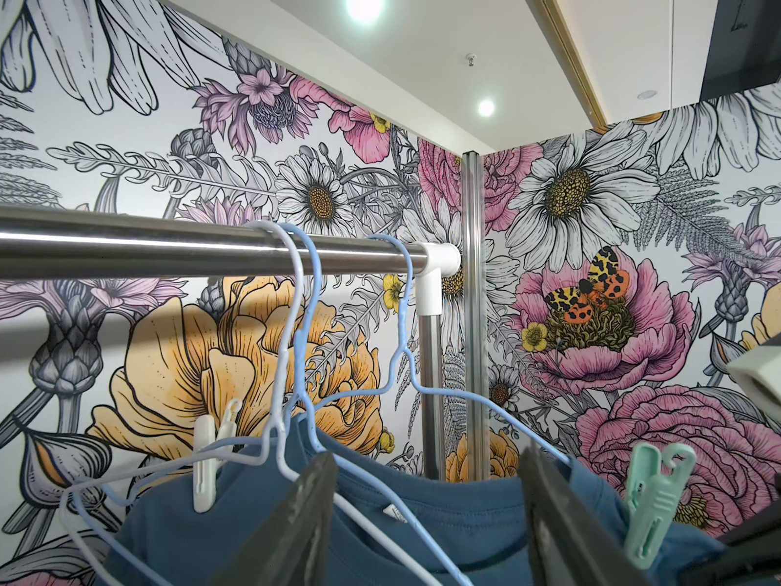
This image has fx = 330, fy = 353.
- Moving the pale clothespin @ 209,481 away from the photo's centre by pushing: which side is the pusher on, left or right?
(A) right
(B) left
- (A) right
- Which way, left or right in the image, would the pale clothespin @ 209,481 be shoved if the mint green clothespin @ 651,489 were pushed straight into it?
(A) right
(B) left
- (B) left
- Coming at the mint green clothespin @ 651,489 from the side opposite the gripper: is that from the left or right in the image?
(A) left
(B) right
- (B) right
